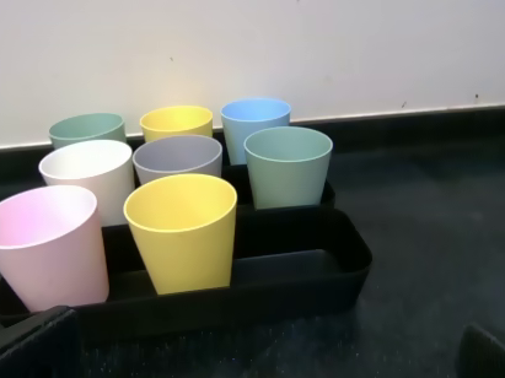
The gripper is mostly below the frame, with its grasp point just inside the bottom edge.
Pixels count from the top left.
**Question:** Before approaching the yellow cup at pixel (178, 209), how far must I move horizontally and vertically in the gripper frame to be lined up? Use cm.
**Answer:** 6.6 left / 5.6 down

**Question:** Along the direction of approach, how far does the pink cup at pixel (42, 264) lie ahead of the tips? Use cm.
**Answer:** 12.2

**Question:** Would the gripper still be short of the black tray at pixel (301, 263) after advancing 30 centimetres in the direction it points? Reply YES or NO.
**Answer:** NO

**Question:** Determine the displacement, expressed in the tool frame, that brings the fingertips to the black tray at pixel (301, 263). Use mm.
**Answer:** 31 right / 110 down / 214 forward

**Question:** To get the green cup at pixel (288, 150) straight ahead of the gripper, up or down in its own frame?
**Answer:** down

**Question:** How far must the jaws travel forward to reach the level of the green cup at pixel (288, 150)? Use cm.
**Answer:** 29.3

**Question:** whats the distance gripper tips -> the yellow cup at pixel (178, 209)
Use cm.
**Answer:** 21.7

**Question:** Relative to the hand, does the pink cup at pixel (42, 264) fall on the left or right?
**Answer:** left

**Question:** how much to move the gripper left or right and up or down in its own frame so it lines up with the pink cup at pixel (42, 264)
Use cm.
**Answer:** 13.2 left / 5.8 down

